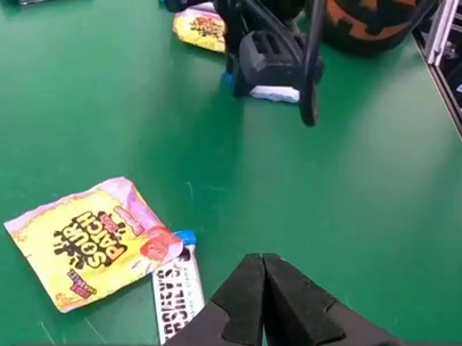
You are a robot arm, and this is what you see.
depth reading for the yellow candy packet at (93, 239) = 0.22 metres
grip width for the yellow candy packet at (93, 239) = 0.08 metres
